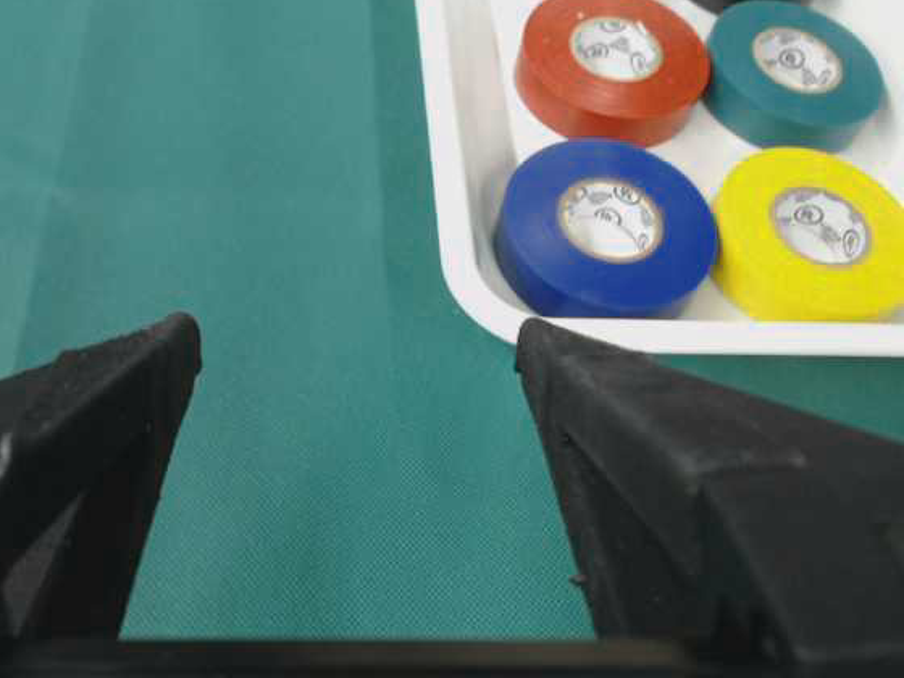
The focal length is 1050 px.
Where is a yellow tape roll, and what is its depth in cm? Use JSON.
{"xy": [812, 233], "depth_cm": 38.4}
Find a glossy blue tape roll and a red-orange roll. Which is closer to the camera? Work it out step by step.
Glossy blue tape roll: at (607, 233), depth ≈ 37.0 cm
Red-orange roll: at (611, 65), depth ≈ 41.1 cm
Comparison: 37.0 < 41.1
Closer: glossy blue tape roll
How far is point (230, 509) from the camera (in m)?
0.31
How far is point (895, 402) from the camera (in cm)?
35.6
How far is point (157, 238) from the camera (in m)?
0.36
